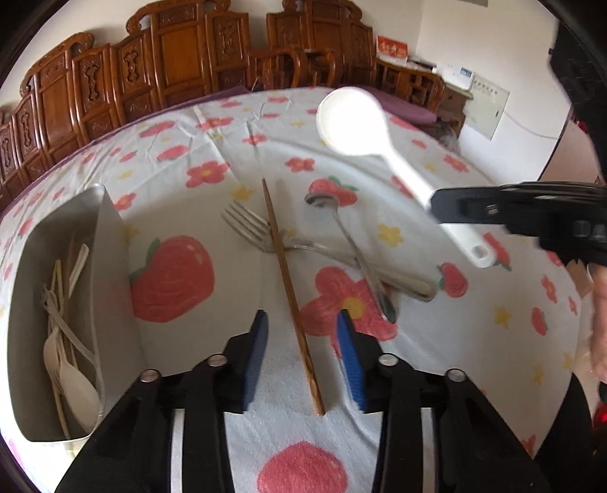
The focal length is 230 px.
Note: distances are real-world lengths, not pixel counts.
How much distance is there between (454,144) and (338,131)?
169.6cm

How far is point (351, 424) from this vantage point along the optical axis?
0.351ft

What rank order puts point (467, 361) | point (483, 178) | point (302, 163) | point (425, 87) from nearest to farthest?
1. point (467, 361)
2. point (302, 163)
3. point (483, 178)
4. point (425, 87)

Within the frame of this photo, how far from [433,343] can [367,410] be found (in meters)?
0.104

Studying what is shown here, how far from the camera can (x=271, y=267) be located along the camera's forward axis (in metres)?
0.169

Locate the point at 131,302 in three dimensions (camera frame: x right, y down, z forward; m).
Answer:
(-0.130, 0.033, 0.139)

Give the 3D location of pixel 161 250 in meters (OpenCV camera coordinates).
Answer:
(-0.121, -0.007, 0.172)

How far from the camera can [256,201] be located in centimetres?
21.2

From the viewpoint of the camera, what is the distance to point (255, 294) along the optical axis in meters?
0.155

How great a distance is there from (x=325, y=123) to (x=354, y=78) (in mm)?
1378

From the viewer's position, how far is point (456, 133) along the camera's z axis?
4.092 ft

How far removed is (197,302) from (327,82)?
0.798 metres

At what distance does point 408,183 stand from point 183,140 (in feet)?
1.112

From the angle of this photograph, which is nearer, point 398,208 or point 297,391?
point 297,391

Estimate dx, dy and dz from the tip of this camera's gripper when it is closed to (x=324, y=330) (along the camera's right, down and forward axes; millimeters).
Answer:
(14, 11, 12)

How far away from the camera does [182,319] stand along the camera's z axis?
0.456 ft

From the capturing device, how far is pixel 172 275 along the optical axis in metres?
0.159

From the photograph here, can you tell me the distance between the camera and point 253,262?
171 mm

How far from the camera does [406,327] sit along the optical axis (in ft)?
0.479

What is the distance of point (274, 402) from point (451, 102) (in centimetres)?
172.0

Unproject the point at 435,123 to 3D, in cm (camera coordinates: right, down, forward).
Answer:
(65.7, -67.1, 88.1)

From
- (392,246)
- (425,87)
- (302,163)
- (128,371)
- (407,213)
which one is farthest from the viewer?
(425,87)

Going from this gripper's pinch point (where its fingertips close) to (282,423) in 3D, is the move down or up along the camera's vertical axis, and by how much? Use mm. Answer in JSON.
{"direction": "down", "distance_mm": 58}

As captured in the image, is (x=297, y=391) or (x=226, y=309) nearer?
(x=297, y=391)

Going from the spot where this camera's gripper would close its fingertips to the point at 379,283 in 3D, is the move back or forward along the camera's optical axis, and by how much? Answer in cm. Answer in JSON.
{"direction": "forward", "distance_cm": 3.2}

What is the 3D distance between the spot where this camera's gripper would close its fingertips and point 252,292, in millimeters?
44

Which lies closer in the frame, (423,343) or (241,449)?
(241,449)
